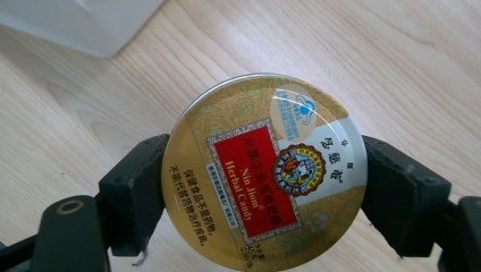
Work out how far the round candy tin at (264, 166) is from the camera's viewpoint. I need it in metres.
It's about 0.08m away.
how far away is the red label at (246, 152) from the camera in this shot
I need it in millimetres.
76mm.
